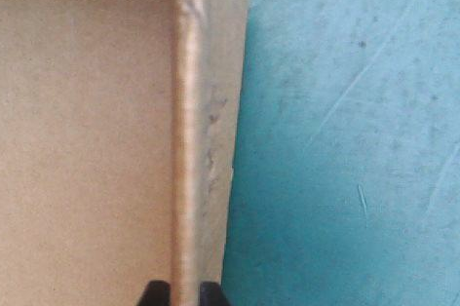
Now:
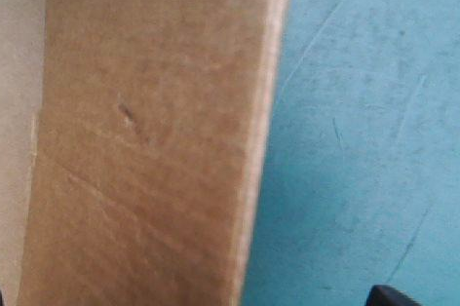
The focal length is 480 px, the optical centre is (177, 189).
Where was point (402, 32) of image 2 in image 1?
[434, 97]
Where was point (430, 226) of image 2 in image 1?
out of view
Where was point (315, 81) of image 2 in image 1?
[338, 145]
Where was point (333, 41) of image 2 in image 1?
[359, 104]
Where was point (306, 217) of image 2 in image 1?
[326, 288]
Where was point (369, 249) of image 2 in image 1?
out of view
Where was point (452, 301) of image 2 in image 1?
out of view
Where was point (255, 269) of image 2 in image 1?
out of view
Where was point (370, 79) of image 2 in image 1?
[398, 145]
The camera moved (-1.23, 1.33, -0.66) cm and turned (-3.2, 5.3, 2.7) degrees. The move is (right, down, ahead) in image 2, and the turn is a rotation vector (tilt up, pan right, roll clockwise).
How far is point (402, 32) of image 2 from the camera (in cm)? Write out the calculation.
Match in image 1: (434, 97)
Lens distortion: small
Corrected for the turn = (434, 97) rotated by (3.2, -5.3, -2.7) degrees = (377, 63)
Disparity in y = 63 − 32 = 31 px
Pixels from centre = 63 − 189 = -126 px
Depth = (focal length × move down − pixels from centre × move ahead) ÷ disparity = (480 × 1.33 − (-126) × (-0.66)) ÷ 31 = (638.4 − 83.16) ÷ 31 = 555.24 ÷ 31 = 17.9 cm
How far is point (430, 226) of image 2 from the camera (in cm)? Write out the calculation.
Match in image 1: out of view, so can't triangulate
Depth ≈ 19.3 cm
